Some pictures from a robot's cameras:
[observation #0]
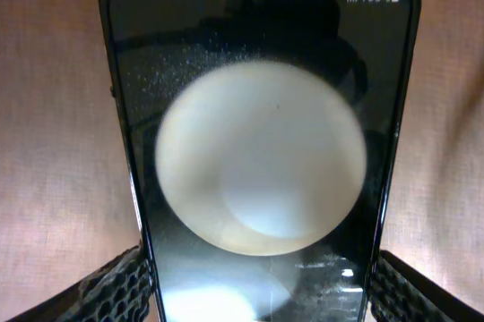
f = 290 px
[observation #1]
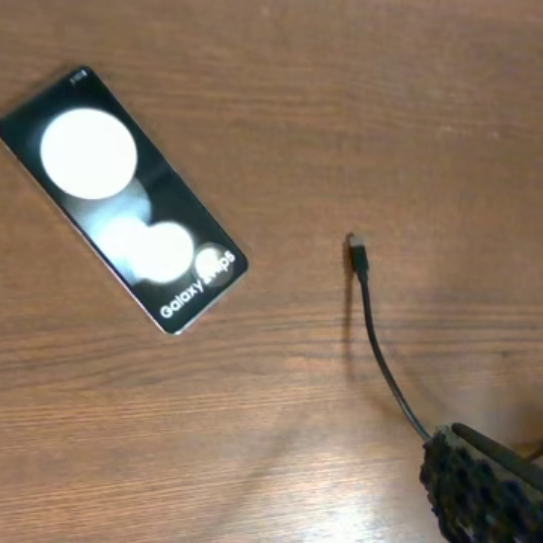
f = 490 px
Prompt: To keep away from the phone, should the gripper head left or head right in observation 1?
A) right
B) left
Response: A

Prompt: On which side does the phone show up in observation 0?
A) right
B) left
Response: A

